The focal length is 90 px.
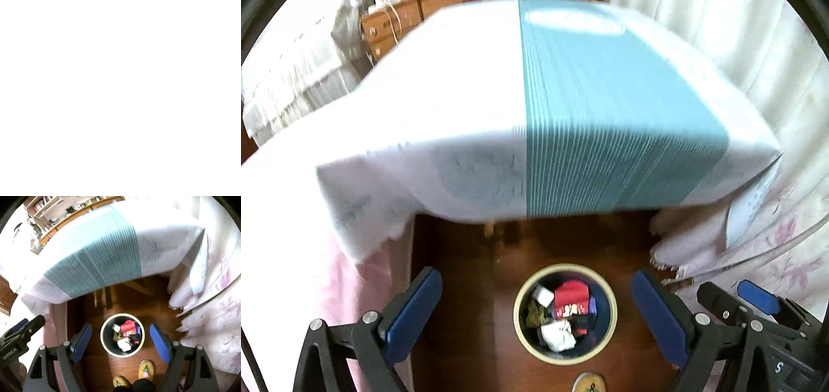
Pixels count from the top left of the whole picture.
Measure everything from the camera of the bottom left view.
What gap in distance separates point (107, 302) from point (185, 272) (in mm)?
684

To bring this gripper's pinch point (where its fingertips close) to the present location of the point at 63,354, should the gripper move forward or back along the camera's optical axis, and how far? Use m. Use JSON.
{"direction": "back", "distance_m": 0.070}

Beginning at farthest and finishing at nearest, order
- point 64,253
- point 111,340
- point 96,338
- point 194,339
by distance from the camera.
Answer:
point 96,338 → point 111,340 → point 194,339 → point 64,253

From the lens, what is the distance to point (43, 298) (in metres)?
0.242

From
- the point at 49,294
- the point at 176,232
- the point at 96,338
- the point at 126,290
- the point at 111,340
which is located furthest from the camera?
the point at 126,290

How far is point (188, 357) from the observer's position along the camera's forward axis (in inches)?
2.46

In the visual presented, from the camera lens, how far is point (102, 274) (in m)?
0.215

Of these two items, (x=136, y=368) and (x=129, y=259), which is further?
(x=136, y=368)

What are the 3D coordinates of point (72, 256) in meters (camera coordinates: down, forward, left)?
(-0.087, 0.152, 0.098)

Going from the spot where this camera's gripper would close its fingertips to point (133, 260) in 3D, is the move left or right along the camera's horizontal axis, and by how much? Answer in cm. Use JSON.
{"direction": "right", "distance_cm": 2.5}

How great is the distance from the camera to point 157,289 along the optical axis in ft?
2.454

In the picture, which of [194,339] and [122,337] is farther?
[122,337]

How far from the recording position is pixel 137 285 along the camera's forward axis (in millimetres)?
532

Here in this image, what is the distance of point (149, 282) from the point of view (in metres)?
0.796

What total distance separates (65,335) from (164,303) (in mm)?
763

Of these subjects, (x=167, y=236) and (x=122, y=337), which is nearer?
(x=167, y=236)

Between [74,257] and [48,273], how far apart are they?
85mm

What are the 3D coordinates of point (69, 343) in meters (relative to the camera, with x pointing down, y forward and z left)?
(0.045, 0.076, 0.053)

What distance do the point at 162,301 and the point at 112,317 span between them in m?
0.438

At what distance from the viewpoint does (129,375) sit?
54.3cm

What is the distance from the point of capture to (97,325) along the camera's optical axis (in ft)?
2.560

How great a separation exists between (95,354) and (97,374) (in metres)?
0.189

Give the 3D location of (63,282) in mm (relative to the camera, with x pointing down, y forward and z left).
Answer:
(-46, 207, 153)

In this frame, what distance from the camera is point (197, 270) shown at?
0.652ft

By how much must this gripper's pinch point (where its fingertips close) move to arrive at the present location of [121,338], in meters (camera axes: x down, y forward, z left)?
(0.215, 0.434, -0.001)

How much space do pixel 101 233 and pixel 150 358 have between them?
0.747 metres

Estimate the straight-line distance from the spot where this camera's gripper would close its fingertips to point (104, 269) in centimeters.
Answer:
13.4
